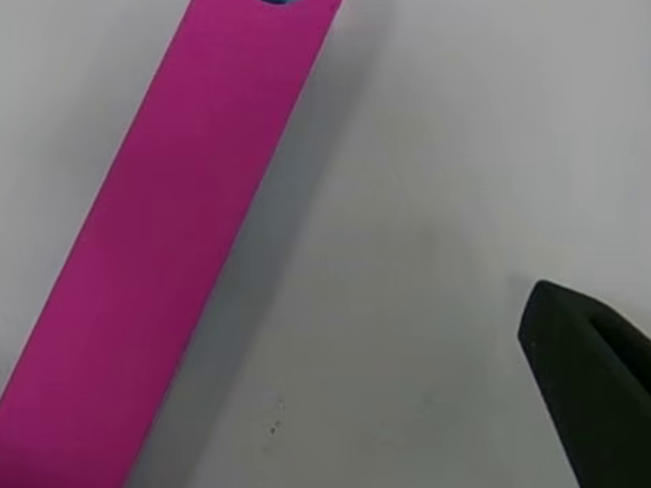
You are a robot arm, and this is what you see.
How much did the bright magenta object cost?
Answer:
The photo can't tell us what the magenta object cost.
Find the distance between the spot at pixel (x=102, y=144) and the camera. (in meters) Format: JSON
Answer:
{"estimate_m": 0.139}
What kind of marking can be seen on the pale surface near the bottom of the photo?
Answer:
There are a few small dark specks on the pale surface.
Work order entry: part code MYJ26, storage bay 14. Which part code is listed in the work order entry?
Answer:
The part code listed is MYJ26.
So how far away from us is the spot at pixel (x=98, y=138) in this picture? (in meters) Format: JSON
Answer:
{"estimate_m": 0.139}
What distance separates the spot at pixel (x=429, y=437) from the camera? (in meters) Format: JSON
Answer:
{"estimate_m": 0.137}
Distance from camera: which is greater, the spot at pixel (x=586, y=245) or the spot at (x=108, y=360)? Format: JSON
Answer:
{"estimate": "spot at pixel (x=586, y=245)"}
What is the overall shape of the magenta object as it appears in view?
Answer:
It looks like a long, straight-sided band.
